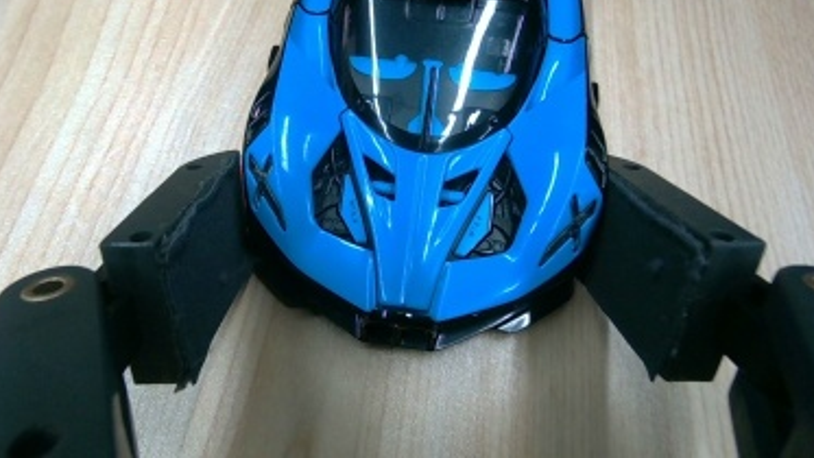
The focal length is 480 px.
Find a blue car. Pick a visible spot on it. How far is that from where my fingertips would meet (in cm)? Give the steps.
Where the fingertips would meet: at (417, 204), depth ≈ 11.2 cm
Blue car: at (424, 149), depth ≈ 8.1 cm
Ahead = object depth − fingertip depth = 8.1 − 11.2 = -3.1 cm
Right of the fingertips ≈ -0.1 cm
Down from the fingertips ≈ -1.0 cm
Total distance = √(ahead² + right² + down²) = √((-3.1)² + (-0.1)² + (-1.0)²) = 3.3 cm
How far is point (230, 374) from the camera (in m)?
0.093
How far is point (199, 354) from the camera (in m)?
0.072
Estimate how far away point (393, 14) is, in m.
0.091
